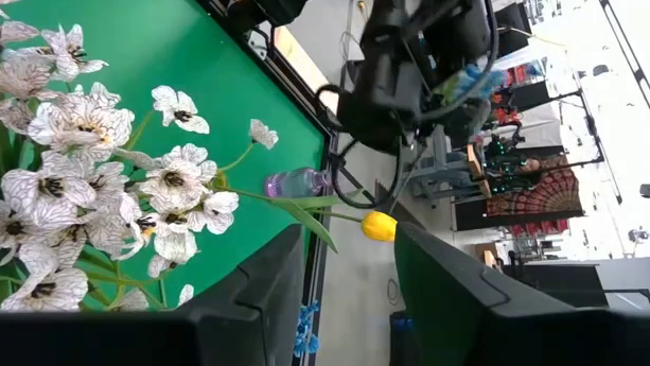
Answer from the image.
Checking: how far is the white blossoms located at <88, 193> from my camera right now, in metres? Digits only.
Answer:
0.14
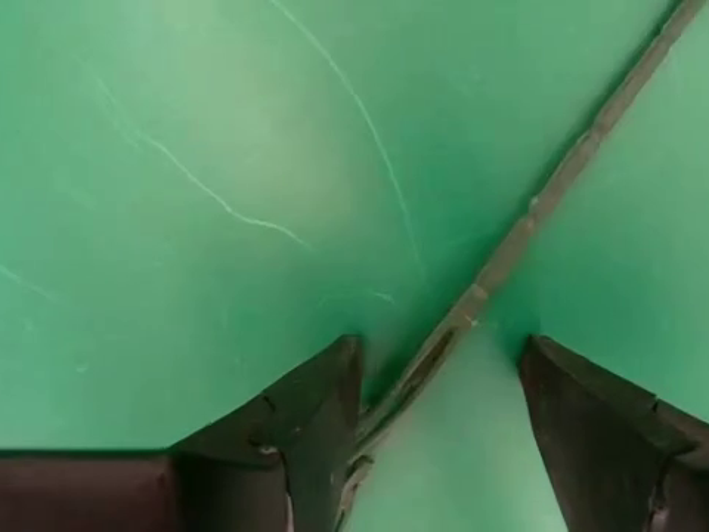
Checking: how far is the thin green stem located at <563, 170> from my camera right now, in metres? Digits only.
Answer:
0.10
